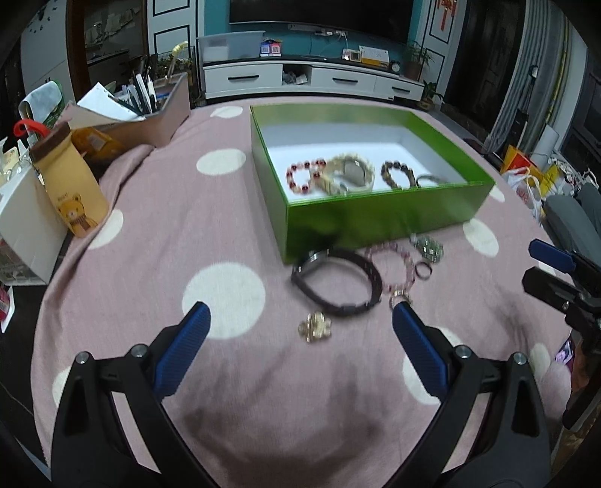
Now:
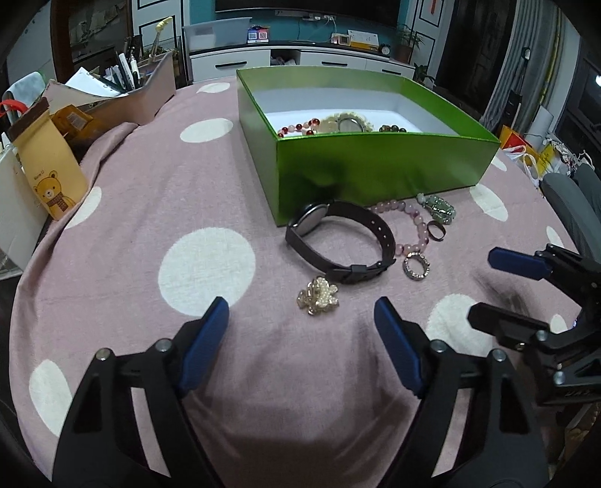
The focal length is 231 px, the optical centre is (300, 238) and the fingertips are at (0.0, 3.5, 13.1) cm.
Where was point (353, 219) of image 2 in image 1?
[349, 260]
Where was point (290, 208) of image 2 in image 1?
[295, 249]
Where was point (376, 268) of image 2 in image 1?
[364, 307]
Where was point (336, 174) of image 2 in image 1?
[338, 221]
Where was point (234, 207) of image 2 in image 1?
[247, 244]
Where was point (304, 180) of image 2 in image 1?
[309, 230]
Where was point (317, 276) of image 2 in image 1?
[316, 311]
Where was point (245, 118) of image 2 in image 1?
[257, 151]
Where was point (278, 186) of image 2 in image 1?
[287, 236]
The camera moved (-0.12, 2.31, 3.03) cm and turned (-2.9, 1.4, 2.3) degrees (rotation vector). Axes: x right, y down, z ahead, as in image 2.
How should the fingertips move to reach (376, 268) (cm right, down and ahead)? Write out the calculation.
Same point in image 1: (364, 307)
Lens distortion: too large to triangulate
Estimated depth ≈ 14.2 cm
Right of the camera ≈ 4.9 cm
Down from the camera ≈ 2.0 cm
Offset = (right, down, depth) − fingertips = (4.9, 2.0, 14.2) − (0.0, 3.5, 13.1) = (4.9, -1.5, 1.1) cm
Between the fingers? maybe
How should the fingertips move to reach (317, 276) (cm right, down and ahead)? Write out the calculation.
Same point in image 1: (316, 311)
Lens distortion: too large to triangulate
Estimated depth ≈ 13.6 cm
Right of the camera = (x − centre x) × depth / focal length = (317 − 300) × 13.6 / 231 = 1.0 cm
Down from the camera = (y − centre y) × depth / focal length = (276 − 238) × 13.6 / 231 = 2.2 cm
Offset = (right, down, depth) − fingertips = (1.0, 2.2, 13.6) − (0.0, 3.5, 13.1) = (1.0, -1.3, 0.5) cm
Between the fingers? maybe
